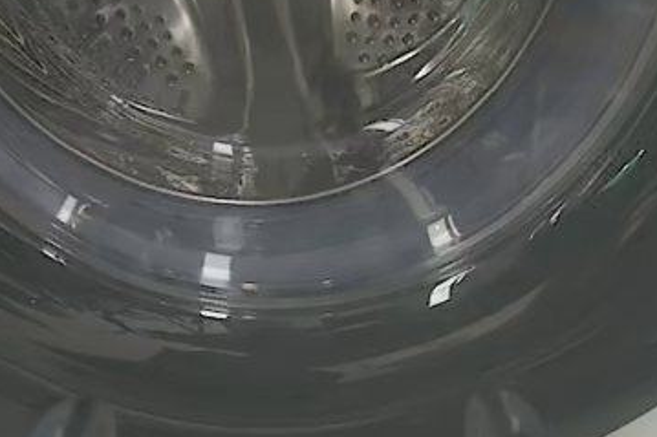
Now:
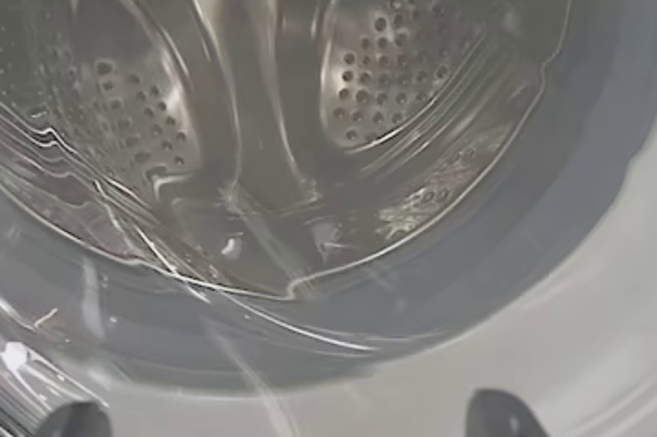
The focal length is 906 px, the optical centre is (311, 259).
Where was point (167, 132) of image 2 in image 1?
[173, 63]
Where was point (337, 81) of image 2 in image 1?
[348, 4]
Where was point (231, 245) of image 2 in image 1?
[246, 167]
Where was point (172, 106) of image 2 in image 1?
[180, 36]
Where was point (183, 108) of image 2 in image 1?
[191, 37]
